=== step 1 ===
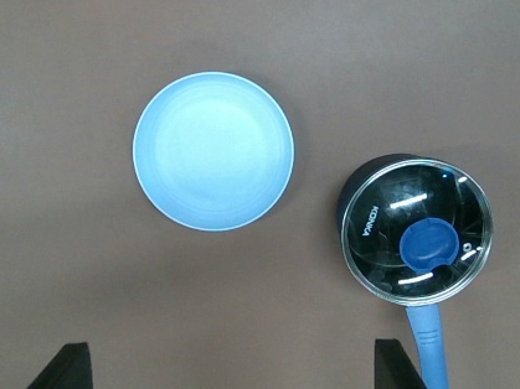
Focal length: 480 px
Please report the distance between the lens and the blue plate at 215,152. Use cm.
61.5

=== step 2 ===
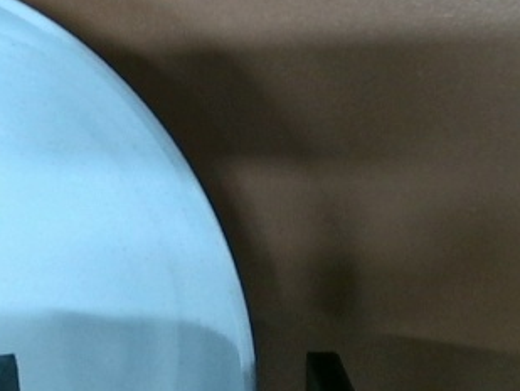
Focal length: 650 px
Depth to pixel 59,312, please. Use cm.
18.9

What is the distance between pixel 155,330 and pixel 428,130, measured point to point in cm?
9.0

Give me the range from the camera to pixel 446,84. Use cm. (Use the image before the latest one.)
59.1

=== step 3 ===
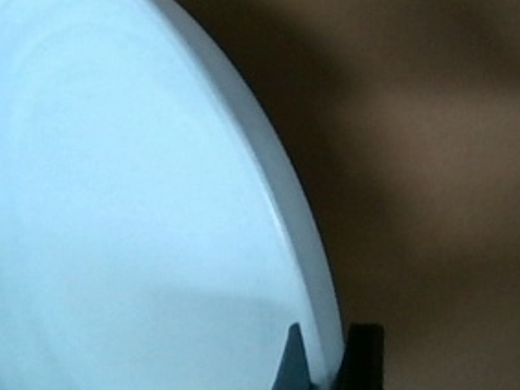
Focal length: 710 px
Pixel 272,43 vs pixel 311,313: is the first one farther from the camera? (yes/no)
yes

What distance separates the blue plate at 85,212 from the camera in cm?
23.1

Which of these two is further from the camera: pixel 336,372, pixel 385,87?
pixel 385,87

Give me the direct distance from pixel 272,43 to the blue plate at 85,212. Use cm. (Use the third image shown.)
8.3

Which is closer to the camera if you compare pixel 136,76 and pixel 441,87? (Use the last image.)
pixel 441,87

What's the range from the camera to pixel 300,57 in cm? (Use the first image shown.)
59.2

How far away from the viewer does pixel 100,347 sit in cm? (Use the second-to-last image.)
18.8

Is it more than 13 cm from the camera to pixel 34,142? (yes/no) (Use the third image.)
yes

